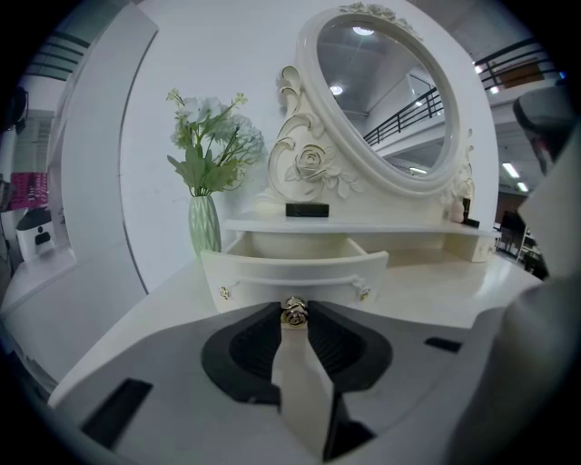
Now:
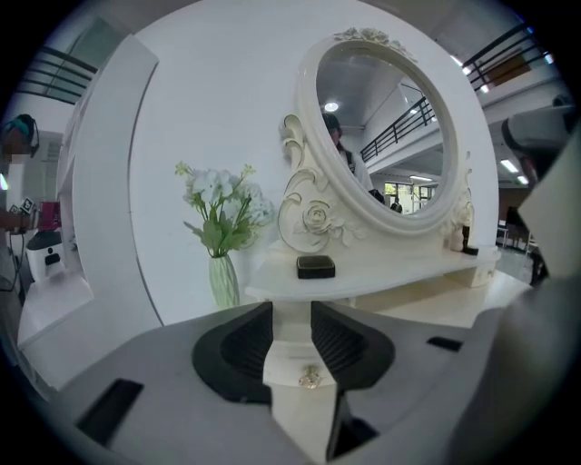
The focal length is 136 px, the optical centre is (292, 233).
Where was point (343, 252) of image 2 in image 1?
[338, 204]
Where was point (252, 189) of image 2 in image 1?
[242, 120]
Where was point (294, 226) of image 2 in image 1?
[286, 172]
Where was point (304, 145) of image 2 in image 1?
[301, 94]
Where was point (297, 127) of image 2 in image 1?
[295, 78]
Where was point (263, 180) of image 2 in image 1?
[256, 126]
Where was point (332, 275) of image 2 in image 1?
[325, 216]
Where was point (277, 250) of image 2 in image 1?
[266, 197]
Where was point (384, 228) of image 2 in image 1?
[383, 183]
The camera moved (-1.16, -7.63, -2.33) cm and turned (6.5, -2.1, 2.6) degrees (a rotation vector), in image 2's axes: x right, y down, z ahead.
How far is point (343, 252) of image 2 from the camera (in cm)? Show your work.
In image 1: (338, 204)
Lens distortion: small
With the camera's turn undone = (338, 204) rotated by (-6.5, 2.1, -2.6) degrees = (342, 217)
Disparity in y = 217 - 252 = -35 px
Pixels from centre = 217 - 233 = -16 px
Depth = (focal length * move down - pixels from centre * move ahead) / disparity = (136 * (-7.63) - (-16) * (-2.33)) / (-35) = (-1037.68 - 37.28) / (-35) = -1074.96 / (-35) = 30.7 cm
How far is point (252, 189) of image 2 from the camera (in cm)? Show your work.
In image 1: (242, 120)
Lens distortion: too large to triangulate
Depth ≈ 20.8 cm
